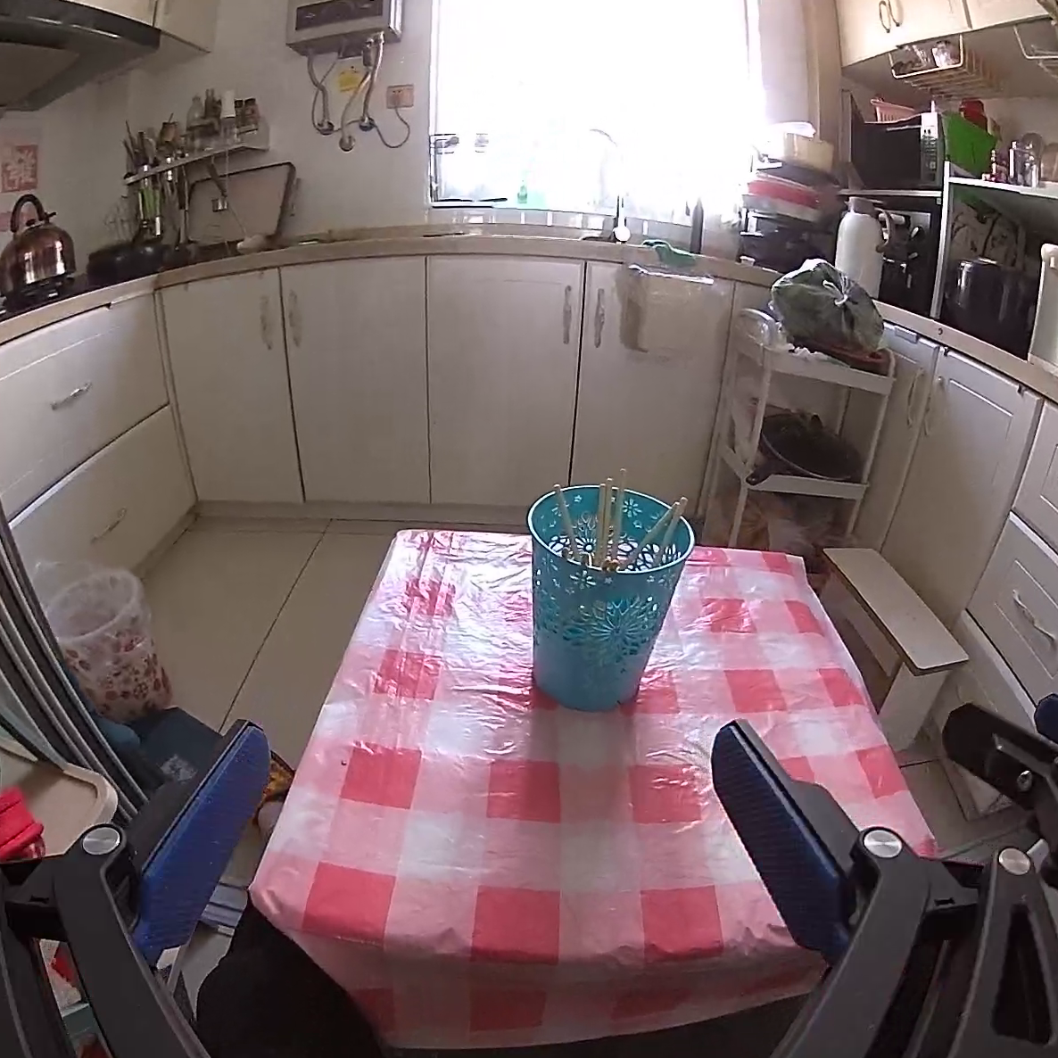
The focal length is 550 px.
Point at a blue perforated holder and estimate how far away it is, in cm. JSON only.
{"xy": [608, 607], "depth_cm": 38.8}
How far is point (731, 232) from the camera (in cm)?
148.0
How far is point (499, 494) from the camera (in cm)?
148.9
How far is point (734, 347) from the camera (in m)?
1.159
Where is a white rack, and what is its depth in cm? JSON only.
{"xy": [804, 485], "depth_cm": 111.9}
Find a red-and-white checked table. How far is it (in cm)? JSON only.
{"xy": [582, 848], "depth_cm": 35.0}
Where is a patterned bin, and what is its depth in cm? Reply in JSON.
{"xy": [109, 634], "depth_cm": 78.6}
